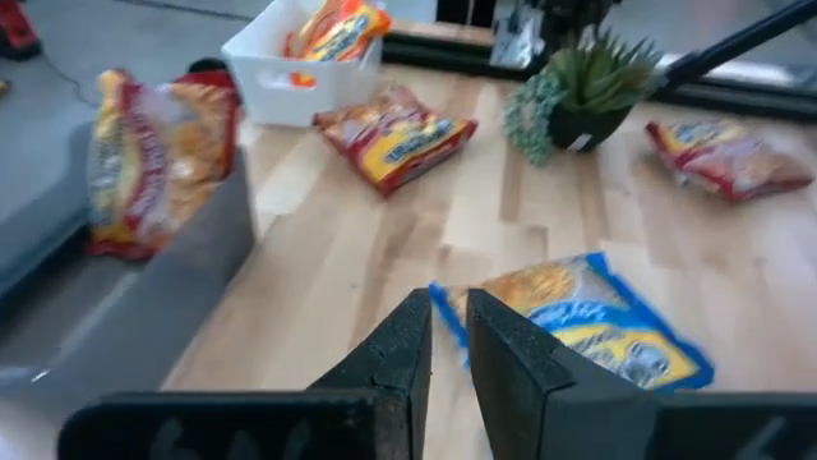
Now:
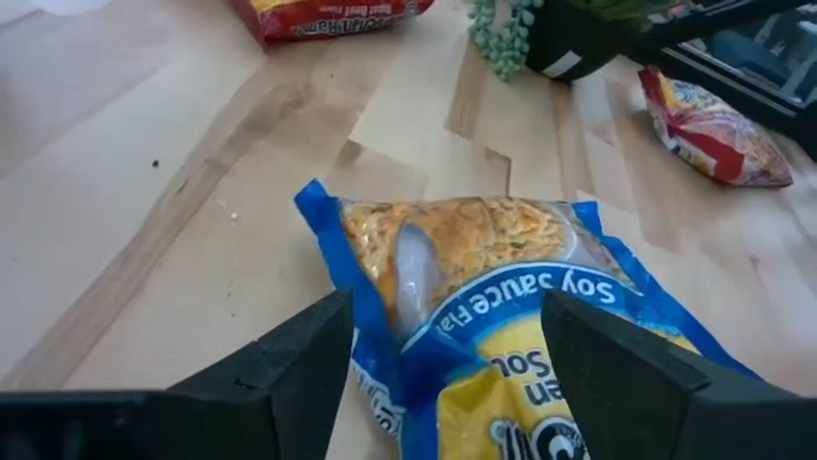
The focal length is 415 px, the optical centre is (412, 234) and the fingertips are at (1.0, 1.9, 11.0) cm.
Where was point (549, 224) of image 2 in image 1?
[565, 276]
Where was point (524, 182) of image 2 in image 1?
[558, 243]
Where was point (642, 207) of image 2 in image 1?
[652, 239]
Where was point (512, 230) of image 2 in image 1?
[541, 286]
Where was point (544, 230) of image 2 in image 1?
[562, 281]
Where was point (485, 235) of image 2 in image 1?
[525, 293]
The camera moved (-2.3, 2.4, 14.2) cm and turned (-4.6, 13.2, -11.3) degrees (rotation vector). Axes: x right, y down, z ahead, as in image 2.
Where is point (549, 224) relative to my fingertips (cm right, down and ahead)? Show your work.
Match in image 1: (565, 276)
Lens distortion: small
Corrected for the turn = (565, 276) rotated by (4.6, -13.2, 11.3) degrees = (456, 260)
Parallax in x = 456 - 549 = -93 px
Pixels from centre = 456 - 412 = 44 px
Depth = (focal length * move right - pixels from centre * move ahead) / parallax = (415 * (-2.3) - 44 * 14.2) / (-93) = (-954.5 - 624.8) / (-93) = -1579.3 / (-93) = 17.0 cm
Right of the camera = (x - centre x) * depth / focal length = (549 - 412) * 17.0 / 415 = 5.6 cm
Down from the camera = (y - centre y) * depth / focal length = (224 - 234) * 17.0 / 415 = -0.4 cm
From the fingertips = (right, down, depth) - fingertips = (5.6, -0.4, 17.0) - (1.0, 1.9, 11.0) = (4.6, -2.3, 6.0) cm
Would closing now pinch that exact spot? no
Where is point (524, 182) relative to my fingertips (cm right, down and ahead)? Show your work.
Match in image 1: (558, 243)
Lens distortion: small
Corrected for the turn = (558, 243) rotated by (4.6, -13.2, 11.3) degrees = (456, 228)
Parallax in x = 456 - 524 = -68 px
Pixels from centre = 456 - 412 = 44 px
Depth = (focal length * move right - pixels from centre * move ahead) / parallax = (415 * (-2.3) - 44 * 14.2) / (-68) = (-954.5 - 624.8) / (-68) = -1579.3 / (-68) = 23.2 cm
Right of the camera = (x - centre x) * depth / focal length = (524 - 412) * 23.2 / 415 = 6.3 cm
Down from the camera = (y - centre y) * depth / focal length = (182 - 234) * 23.2 / 415 = -2.9 cm
From the fingertips = (right, down, depth) - fingertips = (6.3, -2.9, 23.2) - (1.0, 1.9, 11.0) = (5.3, -4.8, 12.2) cm
Would closing now pinch that exact spot? no
